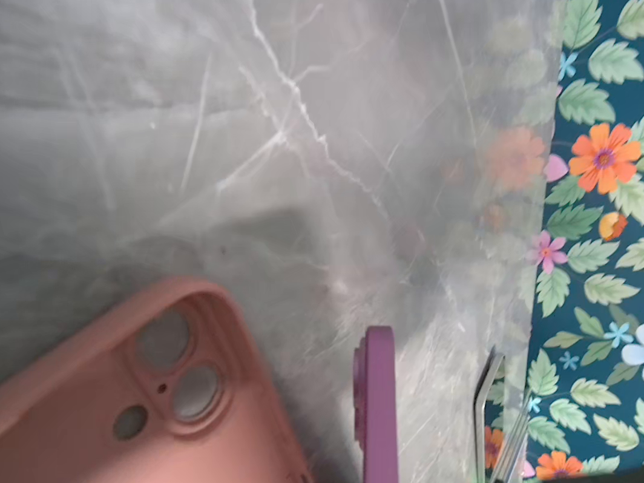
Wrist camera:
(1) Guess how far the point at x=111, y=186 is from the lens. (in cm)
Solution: 9.5
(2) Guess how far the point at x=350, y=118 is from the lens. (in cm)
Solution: 15.9
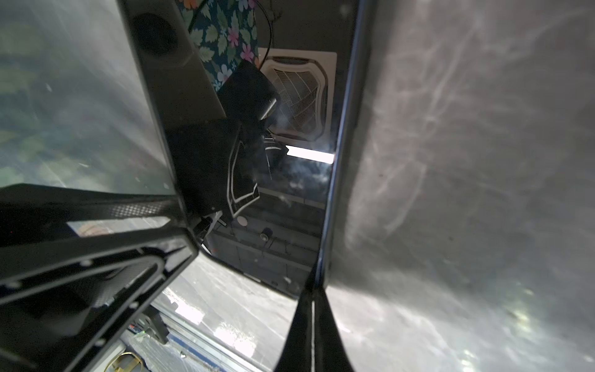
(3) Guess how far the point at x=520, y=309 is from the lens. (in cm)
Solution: 5.7
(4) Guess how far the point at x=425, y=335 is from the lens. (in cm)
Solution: 7.7
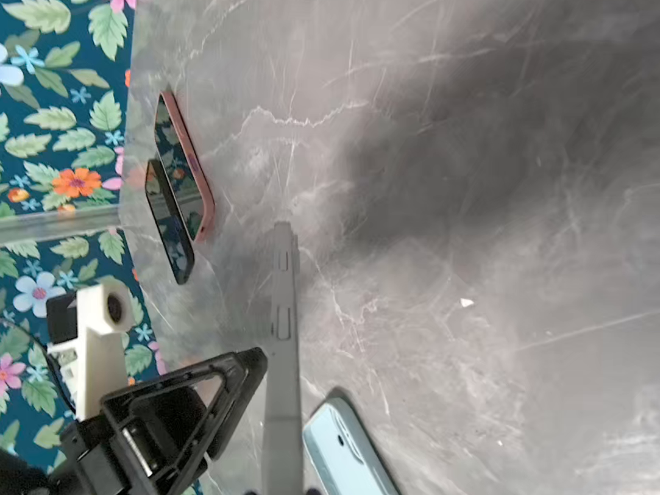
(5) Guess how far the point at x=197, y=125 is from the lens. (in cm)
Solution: 40.6
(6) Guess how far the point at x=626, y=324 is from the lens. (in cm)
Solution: 14.8
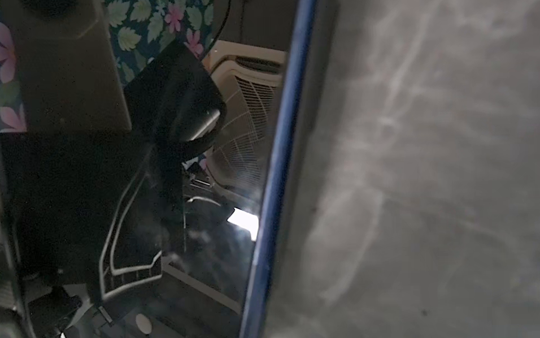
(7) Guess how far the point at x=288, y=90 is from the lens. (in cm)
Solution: 7.2
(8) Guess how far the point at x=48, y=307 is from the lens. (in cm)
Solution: 9.5
